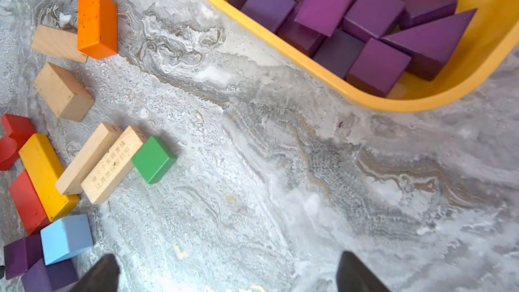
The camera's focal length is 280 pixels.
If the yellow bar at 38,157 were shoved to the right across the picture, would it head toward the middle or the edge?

the middle

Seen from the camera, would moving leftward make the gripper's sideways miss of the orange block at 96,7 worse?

no

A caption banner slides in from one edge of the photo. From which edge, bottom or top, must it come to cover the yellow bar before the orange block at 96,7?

bottom

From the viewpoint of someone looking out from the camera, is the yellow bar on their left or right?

left

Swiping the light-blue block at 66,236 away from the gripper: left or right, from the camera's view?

left

